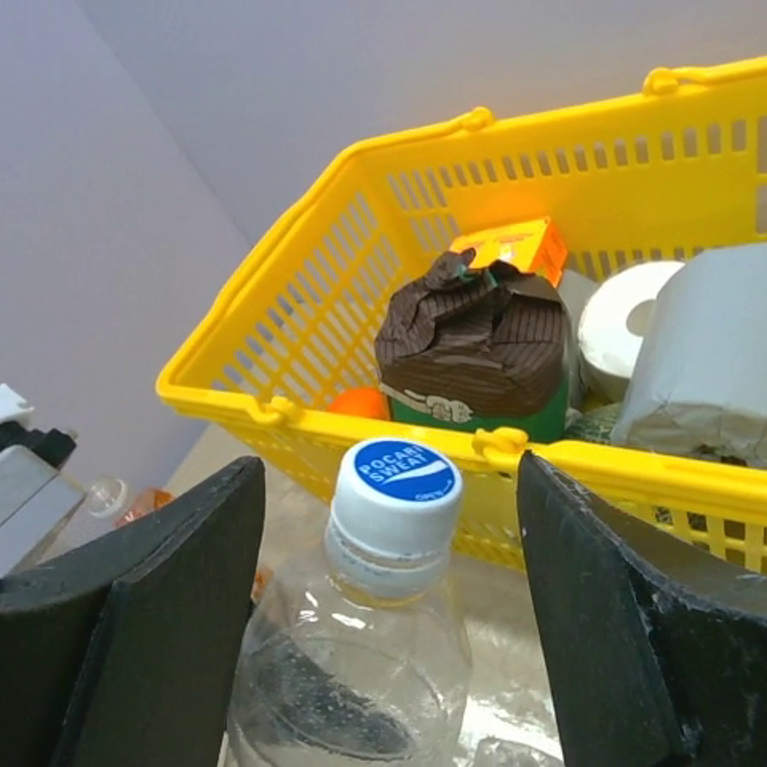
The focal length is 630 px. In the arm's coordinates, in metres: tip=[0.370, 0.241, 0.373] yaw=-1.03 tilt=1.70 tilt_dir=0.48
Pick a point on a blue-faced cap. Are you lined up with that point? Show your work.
Blue-faced cap: pixel (403, 468)
Spot straight below the gripper: (387, 468)
Offset right in the image ≈ 0.003 m
Offset up in the image ≈ -0.002 m
Image right, in the arm's axes = (cos(yaw), sin(yaw)) = (cos(-1.03), sin(-1.03)) = (0.515, -0.857)
Image up, in the arm's axes = (-sin(yaw), cos(yaw)) = (0.857, 0.515)
Move = offset right × image right + offset up × image up = 0.003 × (0.515, -0.857) + (-0.002) × (0.857, 0.515) = (0.000, -0.004) m
New position = tip + move = (0.370, 0.241) + (0.000, -0.004) = (0.370, 0.237) m
Length of the move = √(0.000² + (-0.004)²) = 0.004 m
Lined up (within 0.02 m)? 0.004 < 0.02, so yes
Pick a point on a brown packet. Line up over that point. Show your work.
Brown packet: pixel (472, 344)
Spot straight below the gripper: (387, 468)
Offset right in the image ≈ -0.003 m
Offset up in the image ≈ 0.168 m
Image right, in the arm's axes = (cos(yaw), sin(yaw)) = (cos(-1.03), sin(-1.03)) = (0.515, -0.857)
Image up, in the arm's axes = (-sin(yaw), cos(yaw)) = (0.857, 0.515)
Move = offset right × image right + offset up × image up = -0.003 × (0.515, -0.857) + 0.168 × (0.857, 0.515) = (0.142, 0.089) m
New position = tip + move = (0.370, 0.241) + (0.142, 0.089) = (0.512, 0.330) m
Length of the move = √(0.142² + 0.089²) = 0.168 m
Lined up before the move (within 0.02 m)? 0.168 ≥ 0.02, so no
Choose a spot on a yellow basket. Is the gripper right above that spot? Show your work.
Yellow basket: pixel (716, 480)
Spot straight below the gripper: (387, 468)
Offset right in the image ≈ 0.078 m
Offset up in the image ≈ 0.051 m
Image right, in the arm's axes = (cos(yaw), sin(yaw)) = (cos(-1.03), sin(-1.03)) = (0.515, -0.857)
Image up, in the arm's axes = (-sin(yaw), cos(yaw)) = (0.857, 0.515)
Move = offset right × image right + offset up × image up = 0.078 × (0.515, -0.857) + 0.051 × (0.857, 0.515) = (0.084, -0.041) m
New position = tip + move = (0.370, 0.241) + (0.084, -0.041) = (0.454, 0.200) m
Length of the move = √(0.084² + (-0.041)²) = 0.093 m
Lined up (within 0.02 m)? 0.093 ≥ 0.02, so no
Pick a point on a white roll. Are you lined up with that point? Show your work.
White roll: pixel (623, 328)
Spot straight below the gripper: (387, 468)
Offset right in the image ≈ 0.081 m
Offset up in the image ≈ 0.284 m
Image right, in the arm's axes = (cos(yaw), sin(yaw)) = (cos(-1.03), sin(-1.03)) = (0.515, -0.857)
Image up, in the arm's axes = (-sin(yaw), cos(yaw)) = (0.857, 0.515)
Move = offset right × image right + offset up × image up = 0.081 × (0.515, -0.857) + 0.284 × (0.857, 0.515) = (0.285, 0.077) m
New position = tip + move = (0.370, 0.241) + (0.285, 0.077) = (0.655, 0.318) m
Length of the move = √(0.285² + 0.077²) = 0.295 m
Lined up (within 0.02 m)? 0.295 ≥ 0.02, so no
